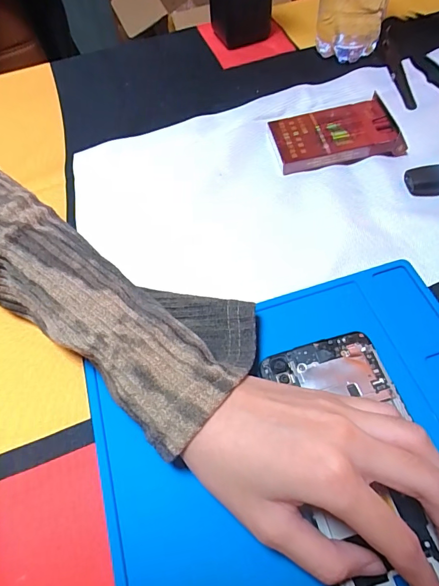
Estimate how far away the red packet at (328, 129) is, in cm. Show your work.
Endpoints: (278, 155), (396, 122)
True span ≈ 10.4 cm
Apparent span = √((396 − 278)² + (155 − 122)²) = 123 px
Focal length ≈ 400 px
Depth = focal length × true span ÷ apparent span = 400 × 10.4 ÷ 123 = 33.8 cm
